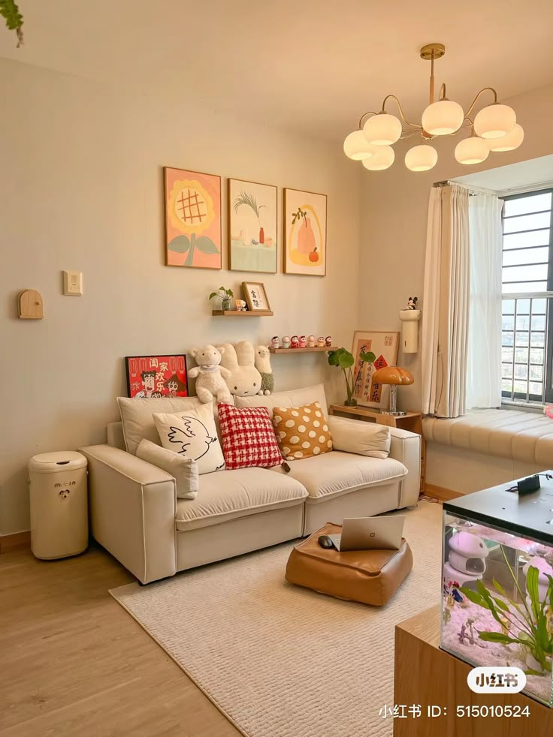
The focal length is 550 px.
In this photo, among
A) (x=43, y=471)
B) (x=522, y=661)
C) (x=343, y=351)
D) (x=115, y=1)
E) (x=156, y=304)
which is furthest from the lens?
(x=343, y=351)

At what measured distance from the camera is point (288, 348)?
4.12 m

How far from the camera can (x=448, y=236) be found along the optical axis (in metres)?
3.93

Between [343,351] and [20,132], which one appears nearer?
[20,132]

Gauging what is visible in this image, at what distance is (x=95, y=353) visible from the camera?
336 cm

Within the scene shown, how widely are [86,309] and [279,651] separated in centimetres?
220

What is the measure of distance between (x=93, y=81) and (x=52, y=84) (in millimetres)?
247

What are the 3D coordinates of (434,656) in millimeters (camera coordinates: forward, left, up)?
(1309, -379, -691)

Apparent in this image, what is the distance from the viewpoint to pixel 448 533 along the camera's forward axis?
4.24 feet

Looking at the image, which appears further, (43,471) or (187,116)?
(187,116)

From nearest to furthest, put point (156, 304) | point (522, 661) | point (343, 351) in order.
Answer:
point (522, 661)
point (156, 304)
point (343, 351)

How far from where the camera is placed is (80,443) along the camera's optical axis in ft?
11.0

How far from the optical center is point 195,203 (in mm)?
3674

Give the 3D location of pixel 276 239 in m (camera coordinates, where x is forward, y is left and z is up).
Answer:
(4.12, 0.00, 0.98)

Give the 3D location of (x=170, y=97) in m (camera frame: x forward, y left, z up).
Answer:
(3.50, 0.68, 1.74)

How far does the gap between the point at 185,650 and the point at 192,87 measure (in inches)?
122

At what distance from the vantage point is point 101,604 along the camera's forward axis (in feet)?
8.30

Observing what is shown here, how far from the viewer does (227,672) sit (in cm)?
204

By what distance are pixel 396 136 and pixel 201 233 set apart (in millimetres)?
1755

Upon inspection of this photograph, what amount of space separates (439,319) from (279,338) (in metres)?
1.19

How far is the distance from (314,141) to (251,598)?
3385mm

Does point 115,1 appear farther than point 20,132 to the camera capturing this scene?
No

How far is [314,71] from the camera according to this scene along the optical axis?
311 centimetres
